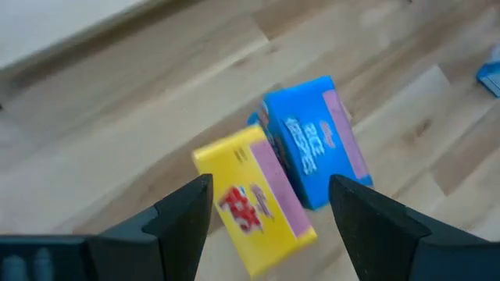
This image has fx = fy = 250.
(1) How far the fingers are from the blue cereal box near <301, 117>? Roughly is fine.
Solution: That's about 0.05 m.
